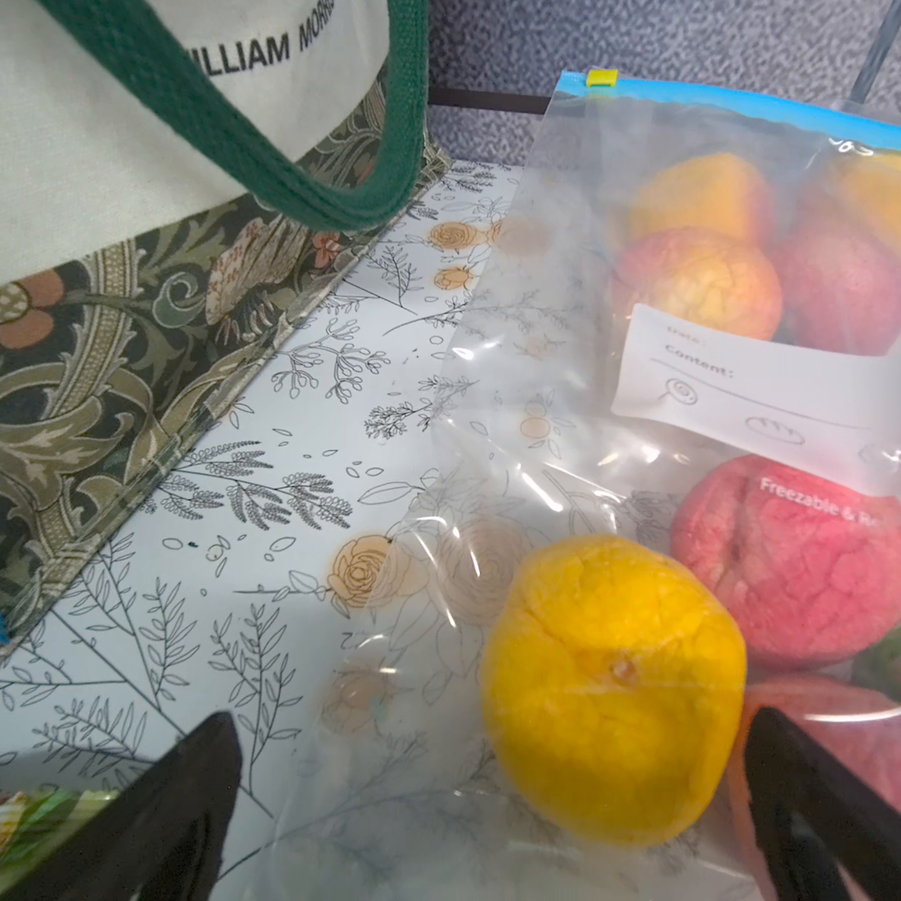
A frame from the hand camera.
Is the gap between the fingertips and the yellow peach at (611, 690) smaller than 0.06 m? yes
